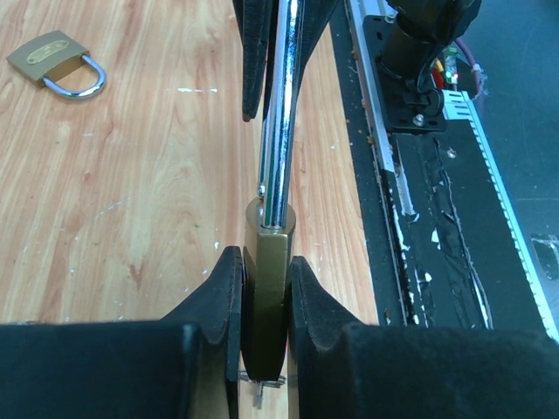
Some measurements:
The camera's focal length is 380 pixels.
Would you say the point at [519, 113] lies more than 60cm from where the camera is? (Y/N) N
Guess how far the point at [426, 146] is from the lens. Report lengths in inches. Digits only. 16
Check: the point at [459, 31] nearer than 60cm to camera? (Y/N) Y
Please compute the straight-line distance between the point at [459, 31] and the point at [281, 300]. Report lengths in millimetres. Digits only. 381
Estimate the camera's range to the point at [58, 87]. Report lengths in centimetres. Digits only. 38
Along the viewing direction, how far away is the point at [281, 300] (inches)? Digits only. 4
